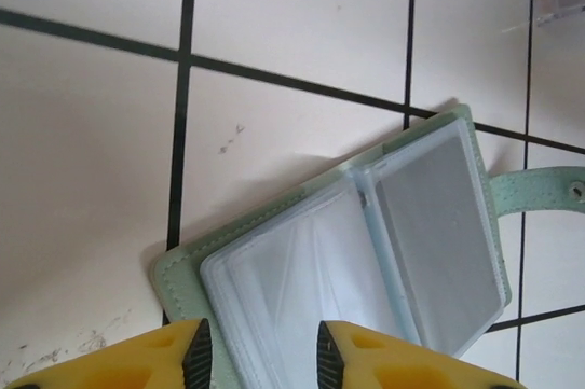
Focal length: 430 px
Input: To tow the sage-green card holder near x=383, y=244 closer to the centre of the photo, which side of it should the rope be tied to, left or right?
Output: Left
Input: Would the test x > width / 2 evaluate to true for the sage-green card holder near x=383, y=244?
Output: Yes
